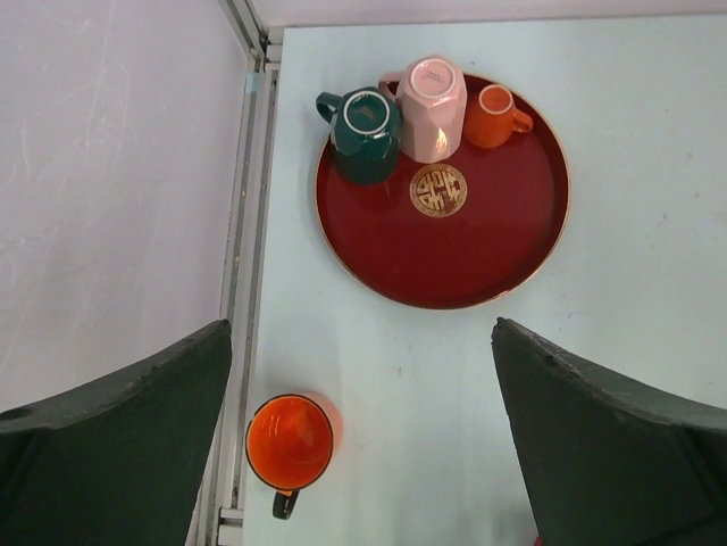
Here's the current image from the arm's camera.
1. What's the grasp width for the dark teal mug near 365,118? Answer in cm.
About 7.7 centimetres.
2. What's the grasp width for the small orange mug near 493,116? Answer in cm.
About 6.8 centimetres.
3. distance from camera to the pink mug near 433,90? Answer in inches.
That's 18.0 inches.
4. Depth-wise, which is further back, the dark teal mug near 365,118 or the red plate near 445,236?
Farther: the red plate
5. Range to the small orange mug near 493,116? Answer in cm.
It's about 50.9 centimetres away.
